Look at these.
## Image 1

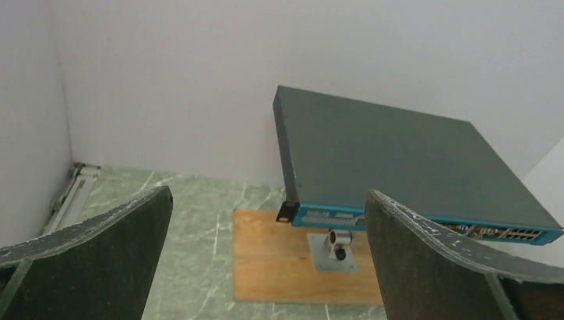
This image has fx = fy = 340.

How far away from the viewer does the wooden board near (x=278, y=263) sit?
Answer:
27.7 inches
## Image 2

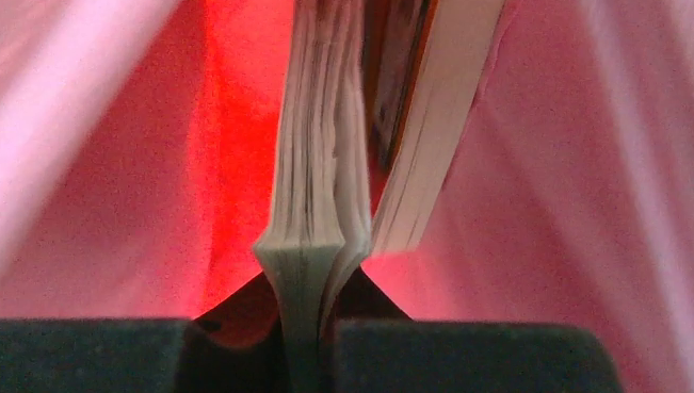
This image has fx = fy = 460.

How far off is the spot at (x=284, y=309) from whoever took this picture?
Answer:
3.4 inches
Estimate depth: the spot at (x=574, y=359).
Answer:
1.3 inches
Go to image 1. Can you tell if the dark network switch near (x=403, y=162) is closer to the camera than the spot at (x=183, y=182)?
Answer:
yes
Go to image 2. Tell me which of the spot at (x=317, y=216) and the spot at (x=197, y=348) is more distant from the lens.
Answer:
the spot at (x=317, y=216)
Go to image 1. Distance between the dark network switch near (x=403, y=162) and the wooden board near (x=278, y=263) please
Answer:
13.1 inches
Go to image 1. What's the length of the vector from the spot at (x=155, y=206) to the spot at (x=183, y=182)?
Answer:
28.3 inches
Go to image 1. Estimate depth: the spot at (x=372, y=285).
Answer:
28.4 inches
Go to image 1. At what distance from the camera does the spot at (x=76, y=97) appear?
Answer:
27.2 inches
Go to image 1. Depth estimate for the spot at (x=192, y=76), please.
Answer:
26.8 inches
